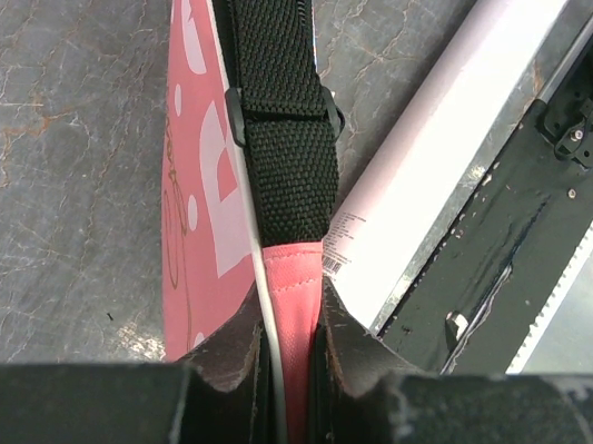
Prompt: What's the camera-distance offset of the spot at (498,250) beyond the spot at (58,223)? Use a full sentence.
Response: Compared with the spot at (58,223), the spot at (498,250) is farther from the lens by 76 mm.

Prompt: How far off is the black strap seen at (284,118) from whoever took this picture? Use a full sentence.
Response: The black strap seen at (284,118) has a depth from the camera of 105 mm.

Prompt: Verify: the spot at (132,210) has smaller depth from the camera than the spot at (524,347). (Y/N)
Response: Y

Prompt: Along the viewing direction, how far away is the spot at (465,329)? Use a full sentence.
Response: The spot at (465,329) has a depth from the camera of 370 mm.

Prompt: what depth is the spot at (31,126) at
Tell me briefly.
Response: The camera depth at the spot at (31,126) is 308 mm.

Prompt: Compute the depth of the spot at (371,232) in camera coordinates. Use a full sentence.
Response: Relative to the camera, the spot at (371,232) sits at a depth of 296 mm.

